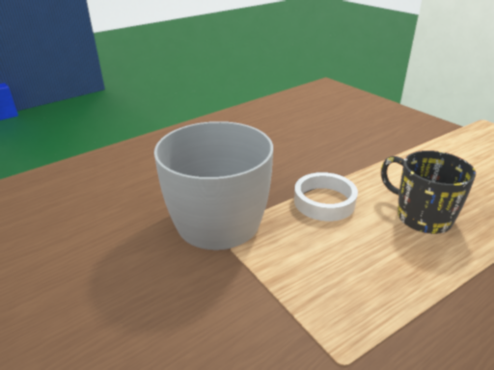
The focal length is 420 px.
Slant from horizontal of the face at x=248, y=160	84 degrees
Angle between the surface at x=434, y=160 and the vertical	1 degree
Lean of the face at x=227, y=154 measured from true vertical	5 degrees
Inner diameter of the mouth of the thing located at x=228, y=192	14.3 centimetres
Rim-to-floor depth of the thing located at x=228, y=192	11.9 centimetres
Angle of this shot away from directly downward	56 degrees
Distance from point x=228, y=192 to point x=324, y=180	22.8 centimetres
